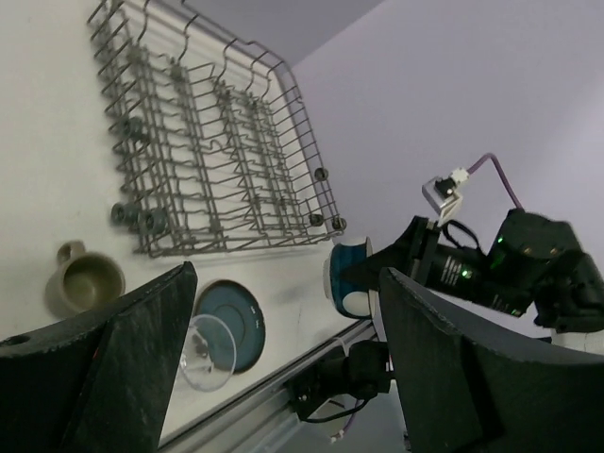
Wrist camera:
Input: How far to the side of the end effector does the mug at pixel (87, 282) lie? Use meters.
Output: 0.234 to the left
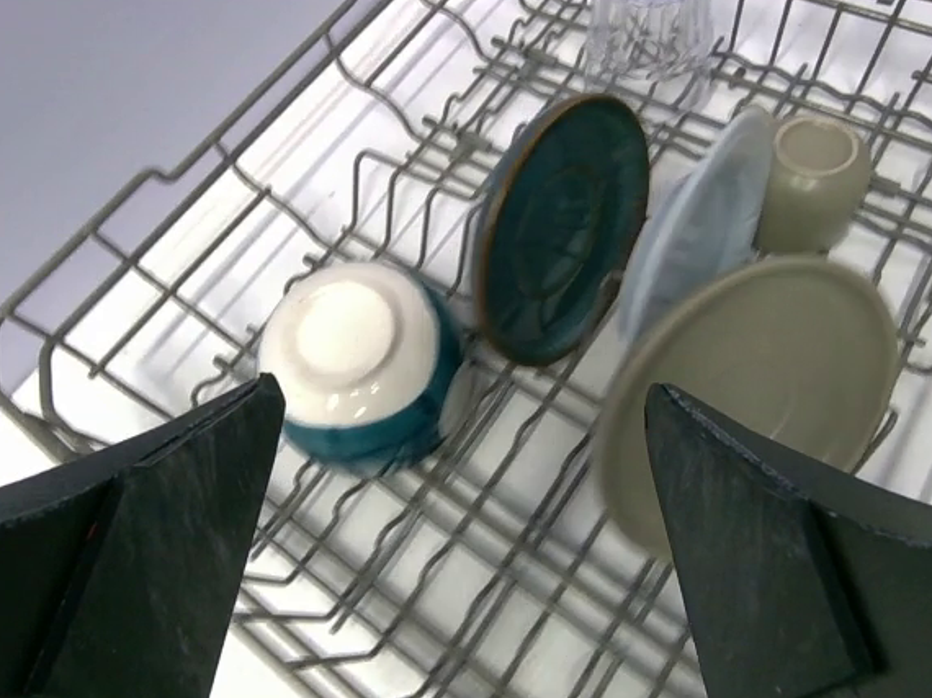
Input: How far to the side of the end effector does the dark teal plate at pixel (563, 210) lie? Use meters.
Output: 0.042 to the right
